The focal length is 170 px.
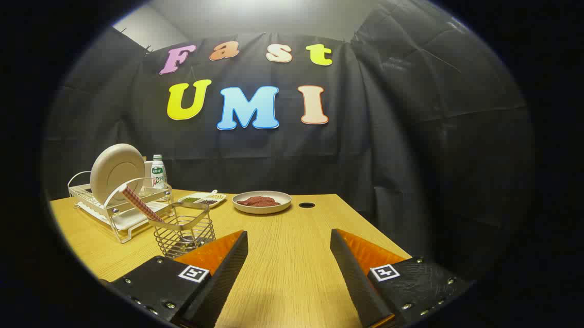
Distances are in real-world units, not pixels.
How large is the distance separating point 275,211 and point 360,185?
0.604 m

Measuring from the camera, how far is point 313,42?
3.123 feet

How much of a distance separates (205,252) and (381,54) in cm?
116.5

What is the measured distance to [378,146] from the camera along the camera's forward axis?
830mm

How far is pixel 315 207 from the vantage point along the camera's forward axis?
0.509 meters

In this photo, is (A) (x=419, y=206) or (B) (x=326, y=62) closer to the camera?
(A) (x=419, y=206)

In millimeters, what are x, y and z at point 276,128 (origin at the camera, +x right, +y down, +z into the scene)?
(-88, -225, 910)

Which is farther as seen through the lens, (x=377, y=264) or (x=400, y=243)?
(x=400, y=243)

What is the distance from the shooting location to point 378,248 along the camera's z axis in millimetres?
98

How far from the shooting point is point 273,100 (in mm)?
911

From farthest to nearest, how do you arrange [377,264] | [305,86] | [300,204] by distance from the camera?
[305,86], [300,204], [377,264]

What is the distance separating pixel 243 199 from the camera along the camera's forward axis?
57.3cm

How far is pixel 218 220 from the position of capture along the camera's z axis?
397 millimetres

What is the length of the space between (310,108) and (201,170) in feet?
2.467

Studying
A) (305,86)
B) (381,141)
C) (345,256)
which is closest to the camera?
(345,256)

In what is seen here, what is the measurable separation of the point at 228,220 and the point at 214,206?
5.42 inches

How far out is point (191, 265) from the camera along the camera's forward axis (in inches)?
2.88

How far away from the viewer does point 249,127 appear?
0.894 meters

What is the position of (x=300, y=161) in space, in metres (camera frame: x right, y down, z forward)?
(0.047, -0.013, 0.913)

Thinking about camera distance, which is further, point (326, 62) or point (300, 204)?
point (326, 62)

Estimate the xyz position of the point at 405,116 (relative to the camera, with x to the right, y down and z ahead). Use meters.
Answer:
(0.545, -0.263, 0.644)

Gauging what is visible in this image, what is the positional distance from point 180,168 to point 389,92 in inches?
50.22

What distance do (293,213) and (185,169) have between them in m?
0.746
